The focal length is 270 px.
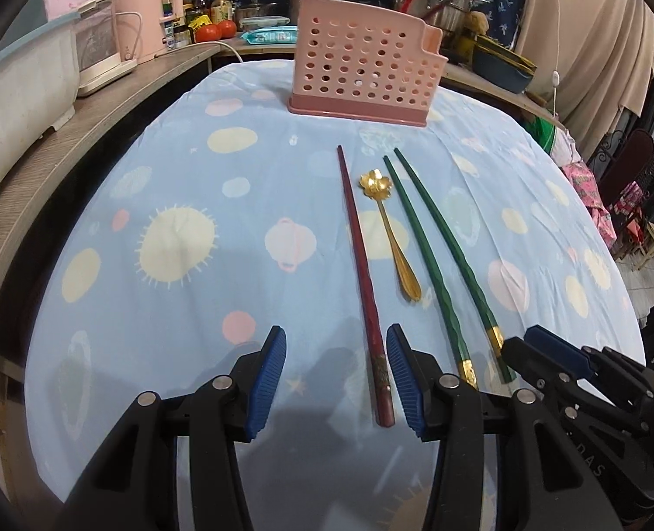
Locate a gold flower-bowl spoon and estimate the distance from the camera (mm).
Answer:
[388, 230], 195 mm

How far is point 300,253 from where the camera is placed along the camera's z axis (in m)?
0.175

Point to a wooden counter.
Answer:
[115, 99]

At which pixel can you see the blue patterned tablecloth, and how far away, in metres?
(181, 173), 0.208 metres

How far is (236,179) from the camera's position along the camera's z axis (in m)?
0.208

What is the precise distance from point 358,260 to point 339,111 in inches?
8.28

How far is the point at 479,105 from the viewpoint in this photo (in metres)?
0.450

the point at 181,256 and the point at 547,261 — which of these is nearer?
the point at 181,256

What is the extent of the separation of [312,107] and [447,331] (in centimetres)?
27.6

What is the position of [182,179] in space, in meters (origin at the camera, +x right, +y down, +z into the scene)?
(-0.127, -0.075, 0.203)

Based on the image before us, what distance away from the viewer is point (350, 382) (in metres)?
0.133

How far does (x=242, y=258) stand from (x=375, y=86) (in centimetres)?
25.0

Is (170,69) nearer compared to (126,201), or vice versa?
(126,201)

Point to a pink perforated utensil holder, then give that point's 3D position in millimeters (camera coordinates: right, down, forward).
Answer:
[365,68], at (41, -220, 239)

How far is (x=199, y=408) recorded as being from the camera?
0.064 metres

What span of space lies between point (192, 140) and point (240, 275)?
181mm

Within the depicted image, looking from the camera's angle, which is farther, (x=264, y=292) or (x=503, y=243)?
(x=503, y=243)

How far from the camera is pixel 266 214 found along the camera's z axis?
0.190 metres

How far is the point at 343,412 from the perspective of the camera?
12.3 cm

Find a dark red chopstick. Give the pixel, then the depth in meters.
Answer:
(358, 248), 0.181 meters

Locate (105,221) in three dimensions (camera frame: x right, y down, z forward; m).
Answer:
(-0.192, -0.037, 0.171)

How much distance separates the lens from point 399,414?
4.88 inches
